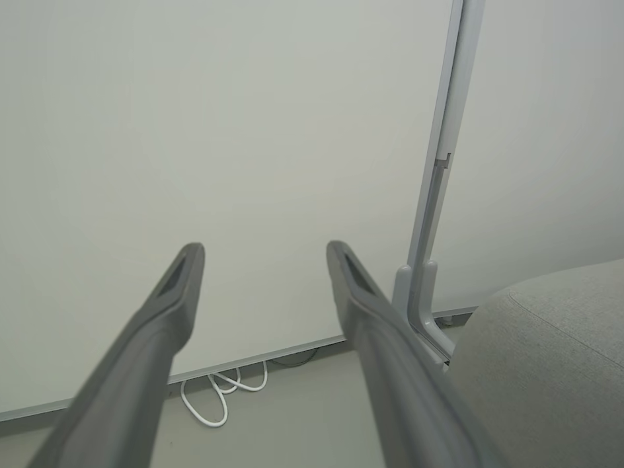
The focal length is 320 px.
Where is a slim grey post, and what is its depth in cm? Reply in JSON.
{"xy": [416, 273], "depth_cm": 80.8}
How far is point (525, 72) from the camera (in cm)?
68.2
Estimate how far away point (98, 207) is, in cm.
50.5
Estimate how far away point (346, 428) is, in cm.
64.3
